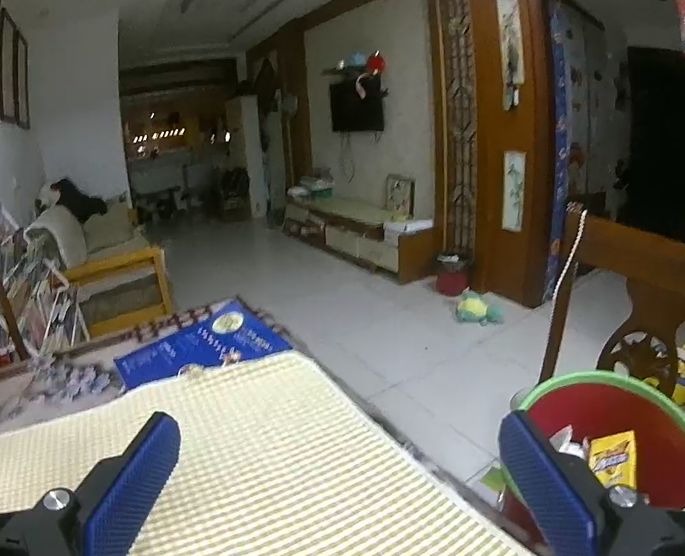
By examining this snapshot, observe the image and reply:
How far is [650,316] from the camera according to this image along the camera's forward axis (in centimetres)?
50.6

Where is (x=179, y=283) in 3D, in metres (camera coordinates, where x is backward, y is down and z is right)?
(-2.974, 0.034, -1.307)

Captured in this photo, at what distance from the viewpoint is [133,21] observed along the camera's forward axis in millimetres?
2695

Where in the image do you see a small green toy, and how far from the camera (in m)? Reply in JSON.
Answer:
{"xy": [478, 309], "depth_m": 2.157}

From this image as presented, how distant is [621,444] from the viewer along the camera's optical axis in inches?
12.95

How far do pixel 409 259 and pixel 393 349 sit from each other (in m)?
0.933

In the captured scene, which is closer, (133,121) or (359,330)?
(359,330)

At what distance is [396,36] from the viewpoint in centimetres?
262.3

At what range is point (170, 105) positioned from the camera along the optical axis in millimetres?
4914

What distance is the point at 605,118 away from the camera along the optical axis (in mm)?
2452

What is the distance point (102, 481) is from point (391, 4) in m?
3.346

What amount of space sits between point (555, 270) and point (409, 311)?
3.425 ft

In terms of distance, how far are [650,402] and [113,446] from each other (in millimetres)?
651

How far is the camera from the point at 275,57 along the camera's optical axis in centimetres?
418.2

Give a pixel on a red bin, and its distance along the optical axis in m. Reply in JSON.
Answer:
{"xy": [657, 451], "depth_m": 0.322}

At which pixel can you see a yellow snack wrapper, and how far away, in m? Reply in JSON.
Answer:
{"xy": [613, 457], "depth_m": 0.321}

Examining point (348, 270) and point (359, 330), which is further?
point (348, 270)

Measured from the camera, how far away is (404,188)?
9.965 ft

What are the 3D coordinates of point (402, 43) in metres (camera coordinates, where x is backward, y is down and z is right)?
(-2.599, -1.797, 0.451)

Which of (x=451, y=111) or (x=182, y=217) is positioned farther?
(x=182, y=217)
